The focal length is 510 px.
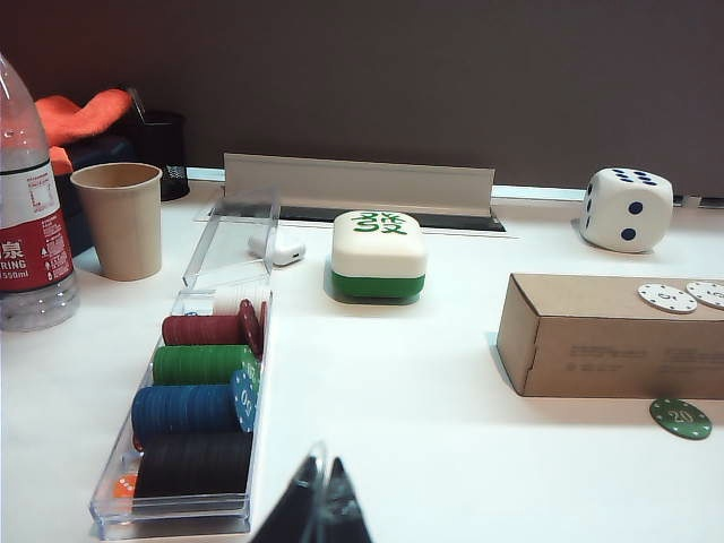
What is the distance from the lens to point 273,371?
0.375 m

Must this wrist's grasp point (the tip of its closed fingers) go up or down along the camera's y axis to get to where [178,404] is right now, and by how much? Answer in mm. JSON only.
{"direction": "down", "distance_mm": 34}

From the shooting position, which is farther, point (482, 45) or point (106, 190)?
point (482, 45)

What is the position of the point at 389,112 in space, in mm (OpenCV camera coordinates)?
(24, -217, 694)

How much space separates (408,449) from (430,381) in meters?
0.069

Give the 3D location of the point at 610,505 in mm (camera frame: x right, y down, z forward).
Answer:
(134, 130, 289)

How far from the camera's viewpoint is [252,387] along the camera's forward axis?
315mm

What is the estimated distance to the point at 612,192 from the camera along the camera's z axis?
0.589 m

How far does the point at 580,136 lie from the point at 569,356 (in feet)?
1.520

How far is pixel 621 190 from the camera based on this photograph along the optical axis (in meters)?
0.583

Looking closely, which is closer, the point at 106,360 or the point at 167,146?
the point at 106,360

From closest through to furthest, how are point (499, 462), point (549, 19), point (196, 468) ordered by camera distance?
point (196, 468)
point (499, 462)
point (549, 19)

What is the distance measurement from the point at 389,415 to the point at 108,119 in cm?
48.1

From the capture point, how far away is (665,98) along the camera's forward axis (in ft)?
2.268

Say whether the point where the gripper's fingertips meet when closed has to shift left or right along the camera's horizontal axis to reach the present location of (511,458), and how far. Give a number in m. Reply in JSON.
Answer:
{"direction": "right", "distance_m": 0.095}

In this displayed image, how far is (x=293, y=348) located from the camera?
0.400 metres

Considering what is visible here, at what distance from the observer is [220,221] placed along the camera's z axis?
602 mm

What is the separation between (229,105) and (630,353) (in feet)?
1.867

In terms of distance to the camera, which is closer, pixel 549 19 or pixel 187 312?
pixel 187 312

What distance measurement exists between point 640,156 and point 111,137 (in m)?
0.690

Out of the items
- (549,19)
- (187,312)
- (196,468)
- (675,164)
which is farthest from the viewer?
(675,164)

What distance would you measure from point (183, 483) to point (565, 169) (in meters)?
0.662

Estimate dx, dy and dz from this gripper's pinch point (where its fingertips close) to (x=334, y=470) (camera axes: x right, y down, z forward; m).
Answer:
(-0.012, 0.077, 0.204)

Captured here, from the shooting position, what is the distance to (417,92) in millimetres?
682

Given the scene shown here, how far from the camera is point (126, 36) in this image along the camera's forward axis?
2.114ft

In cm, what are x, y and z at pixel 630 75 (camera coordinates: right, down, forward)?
(33.9, -25.9, 67.6)

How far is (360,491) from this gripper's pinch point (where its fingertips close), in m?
0.208
